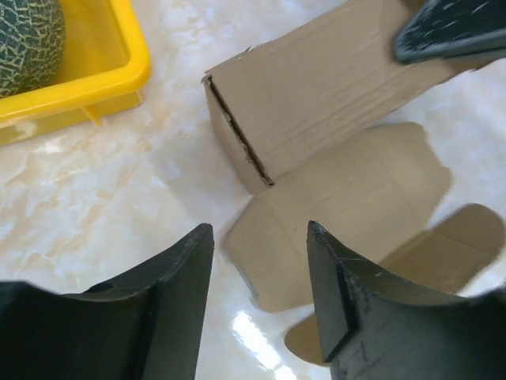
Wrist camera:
To get my fingers lined up with the yellow tray at (103,75), which way and how far do I move sideways? Use centimeters.
9.1 cm left

would 4 cm of forward travel leave the gripper short of the green netted melon at (32,24)
Write 1 for yes and 0 for no.
1

How far is the green netted melon at (32,24) displaced sideways from the gripper fingers? Use centimeters.
12.1 cm left

